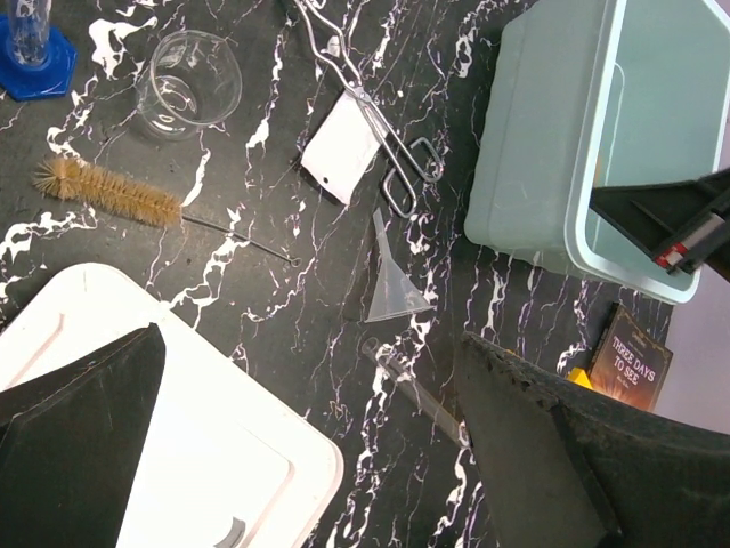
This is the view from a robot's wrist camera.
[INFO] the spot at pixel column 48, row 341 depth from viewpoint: 30 centimeters
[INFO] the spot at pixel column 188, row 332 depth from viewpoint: 36 centimeters
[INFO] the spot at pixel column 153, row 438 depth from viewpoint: 35 centimeters
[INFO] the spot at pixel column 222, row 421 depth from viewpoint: 38 centimeters
